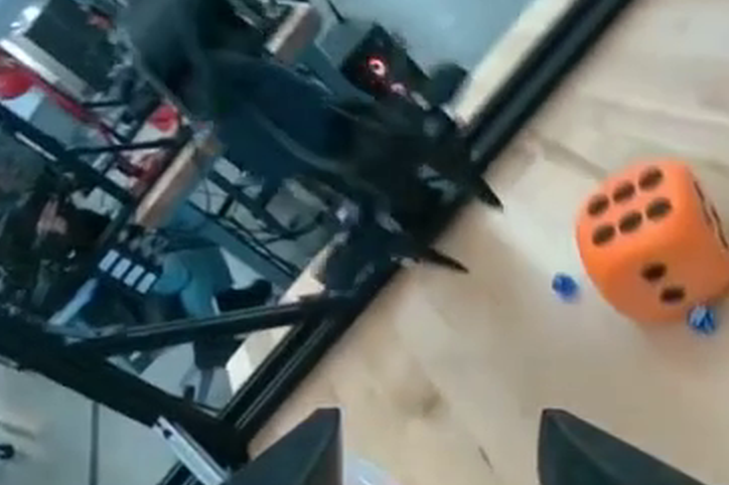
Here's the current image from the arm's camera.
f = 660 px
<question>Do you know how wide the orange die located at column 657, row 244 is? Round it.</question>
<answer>0.09 m.</answer>
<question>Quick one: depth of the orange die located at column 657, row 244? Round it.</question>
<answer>0.41 m.</answer>
